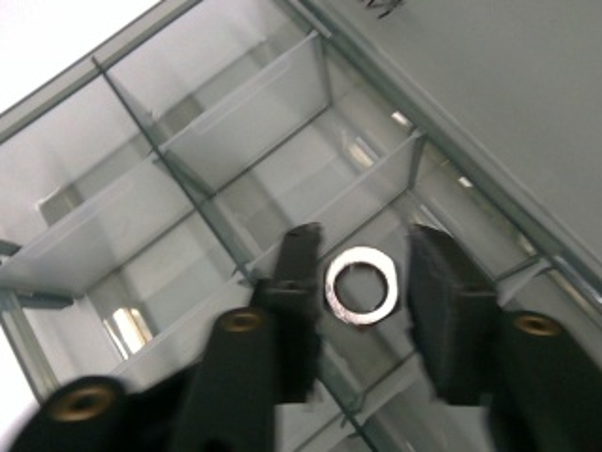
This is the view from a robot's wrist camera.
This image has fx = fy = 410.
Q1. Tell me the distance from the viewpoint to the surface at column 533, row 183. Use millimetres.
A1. 141 mm

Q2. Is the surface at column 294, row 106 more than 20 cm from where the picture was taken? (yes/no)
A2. no

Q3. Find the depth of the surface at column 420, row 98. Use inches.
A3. 6.1 in

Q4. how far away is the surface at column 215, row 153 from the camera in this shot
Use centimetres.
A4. 14.7 cm

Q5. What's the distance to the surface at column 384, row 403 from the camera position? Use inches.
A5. 5.3 in

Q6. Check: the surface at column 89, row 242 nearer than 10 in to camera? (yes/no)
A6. yes

